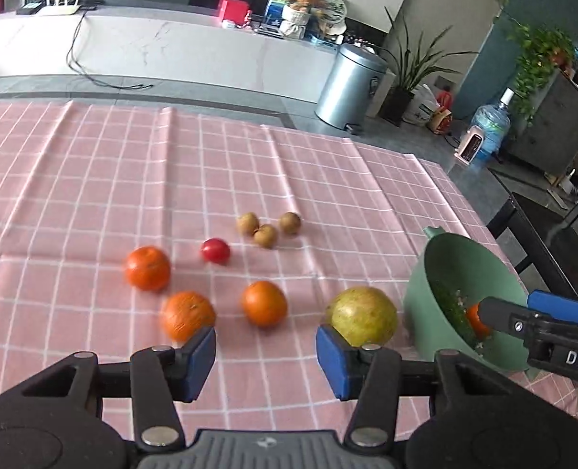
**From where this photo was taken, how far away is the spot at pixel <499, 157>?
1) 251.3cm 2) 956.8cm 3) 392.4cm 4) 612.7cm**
1

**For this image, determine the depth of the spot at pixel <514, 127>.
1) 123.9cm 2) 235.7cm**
2

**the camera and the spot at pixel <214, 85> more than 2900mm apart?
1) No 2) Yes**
1

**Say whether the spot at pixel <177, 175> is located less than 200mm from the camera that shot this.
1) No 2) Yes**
1

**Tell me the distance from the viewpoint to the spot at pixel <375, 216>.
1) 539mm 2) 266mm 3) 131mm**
1

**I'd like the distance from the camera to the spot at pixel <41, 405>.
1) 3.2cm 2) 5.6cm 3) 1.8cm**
2

